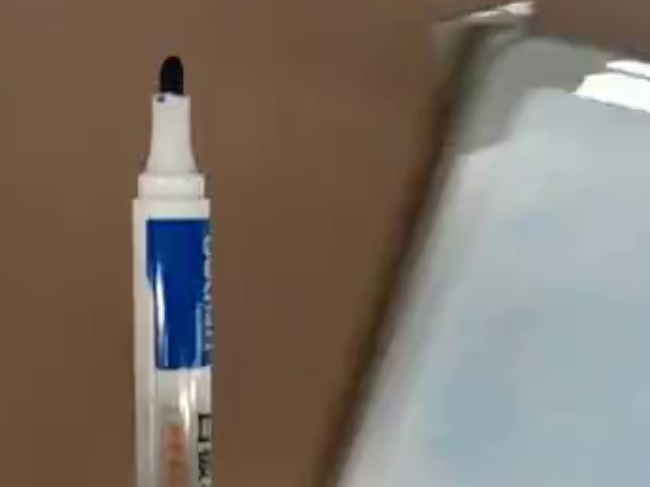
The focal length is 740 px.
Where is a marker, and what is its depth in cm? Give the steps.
Location: (172, 306)
Edge pixels: (136, 402), (210, 401)
Apparent size = sqrt((210 - 136)^2 + (402 - 401)^2) = 74 px
Actual size ≈ 1.4 cm
Distance from the camera = focal length * actual size / apparent size = 740 * 1.4 / 74 = 14.0 cm
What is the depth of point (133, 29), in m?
0.28
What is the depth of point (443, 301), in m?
0.32
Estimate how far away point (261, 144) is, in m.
0.29
